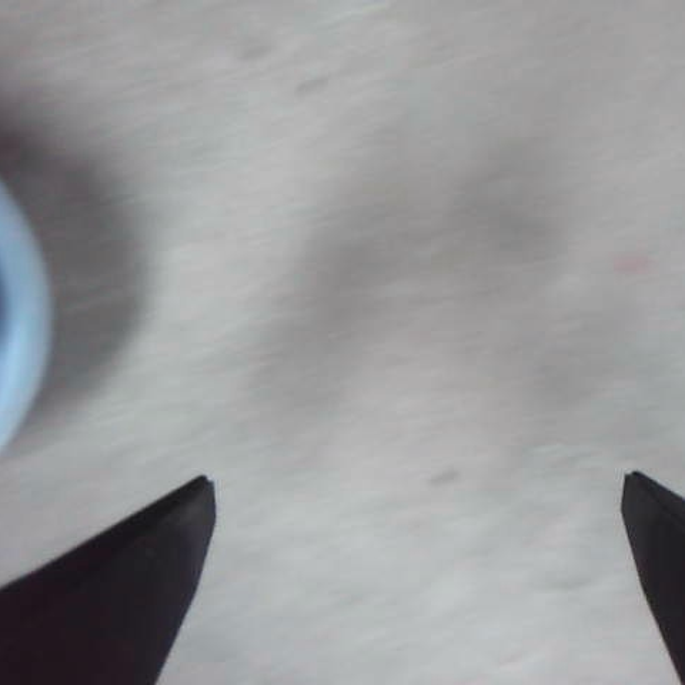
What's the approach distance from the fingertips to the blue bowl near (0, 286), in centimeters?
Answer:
8.9
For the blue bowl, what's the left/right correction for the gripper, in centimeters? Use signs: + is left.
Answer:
13.1
